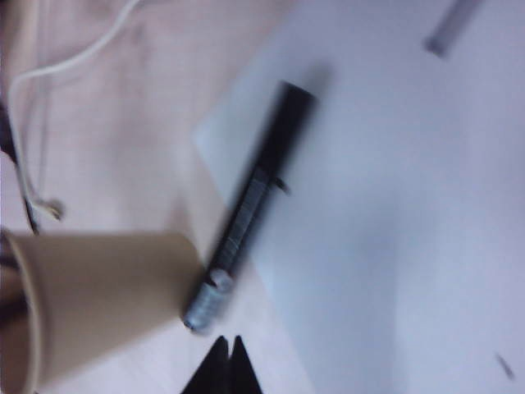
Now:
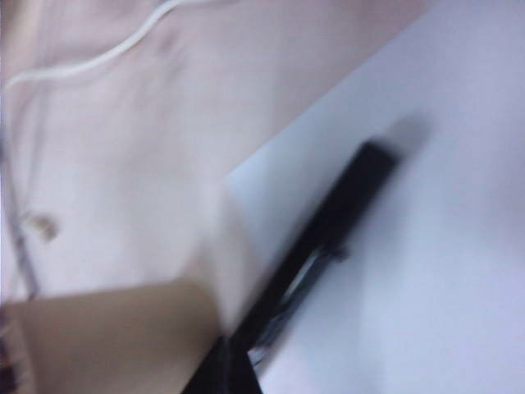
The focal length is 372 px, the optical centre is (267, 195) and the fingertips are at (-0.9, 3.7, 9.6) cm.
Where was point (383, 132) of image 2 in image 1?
[298, 79]
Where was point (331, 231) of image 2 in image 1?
[271, 164]
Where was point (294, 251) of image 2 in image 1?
[245, 185]
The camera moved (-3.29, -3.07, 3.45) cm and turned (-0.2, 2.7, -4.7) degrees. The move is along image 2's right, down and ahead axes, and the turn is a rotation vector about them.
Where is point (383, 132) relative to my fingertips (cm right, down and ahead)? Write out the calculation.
In image 1: (298, 79)
Lens distortion: small
Without the rotation = (298, 79) rotated by (0.2, -2.7, 4.7) degrees = (290, 80)
Parallax in x = 290 - 383 = -93 px
Pixels from centre = 290 - 267 = 23 px
Depth = (focal length * move right - pixels from centre * move ahead) / parallax = (372 * (-3.29) - 23 * 3.45) / (-93) = (-1223.88 - 79.35) / (-93) = -1303.23 / (-93) = 14.0 cm
Right of the camera = (x - centre x) * depth / focal length = (383 - 267) * 14.0 / 372 = 4.4 cm
Down from the camera = (y - centre y) * depth / focal length = (132 - 195) * 14.0 / 372 = -2.4 cm
From the fingertips = (right, down, depth) - fingertips = (4.4, -2.4, 14.0) - (-0.9, 3.7, 9.6) = (5.3, -6.1, 4.4) cm
Between the fingers? no
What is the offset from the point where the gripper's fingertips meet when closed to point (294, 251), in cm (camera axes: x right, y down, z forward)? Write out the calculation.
In image 1: (245, 185)
Lens distortion: small
Without the rotation = (245, 185) rotated by (0.2, -2.7, 4.7) degrees = (228, 181)
Parallax in y = 181 - 251 = -70 px
Pixels from centre = 181 - 195 = -14 px
Depth = (focal length * move down - pixels from centre * move ahead) / parallax = (372 * (-3.07) - (-14) * 3.45) / (-70) = (-1142.04 - (-48.3)) / (-70) = -1093.74 / (-70) = 15.6 cm
Right of the camera = (x - centre x) * depth / focal length = (294 - 267) * 15.6 / 372 = 1.1 cm
Down from the camera = (y - centre y) * depth / focal length = (251 - 195) * 15.6 / 372 = 2.3 cm
From the fingertips = (right, down, depth) - fingertips = (1.1, 2.3, 15.6) - (-0.9, 3.7, 9.6) = (2.0, -1.4, 6.0) cm
Between the fingers? no
